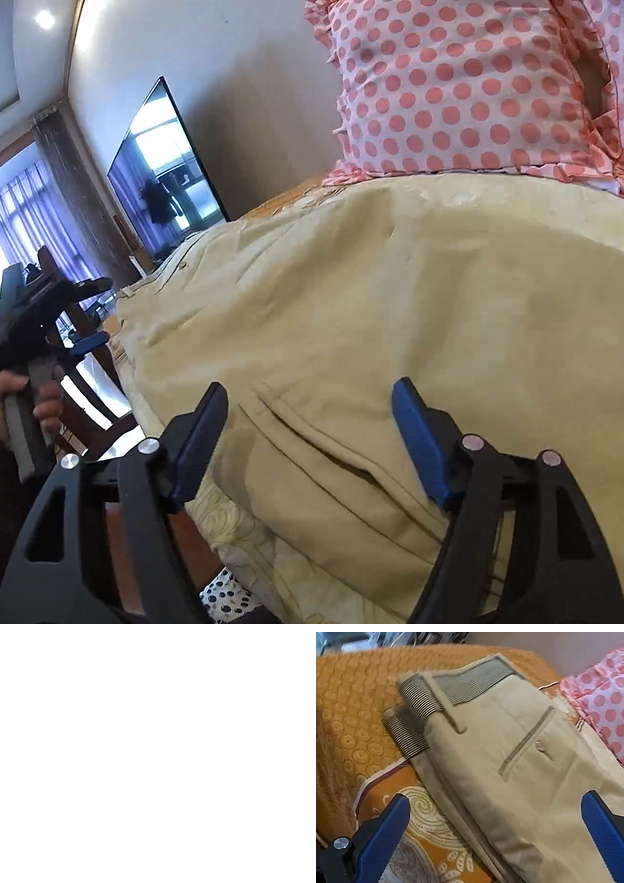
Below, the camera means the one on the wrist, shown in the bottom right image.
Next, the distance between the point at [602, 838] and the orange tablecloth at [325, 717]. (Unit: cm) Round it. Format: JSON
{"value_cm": 16}
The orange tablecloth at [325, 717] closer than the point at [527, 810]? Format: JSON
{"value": true}
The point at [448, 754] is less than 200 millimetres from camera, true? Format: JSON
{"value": true}
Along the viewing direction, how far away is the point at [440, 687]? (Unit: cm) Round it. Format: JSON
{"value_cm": 16}
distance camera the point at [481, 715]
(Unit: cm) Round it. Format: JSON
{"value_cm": 19}
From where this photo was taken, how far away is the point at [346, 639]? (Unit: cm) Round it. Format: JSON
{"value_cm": 52}
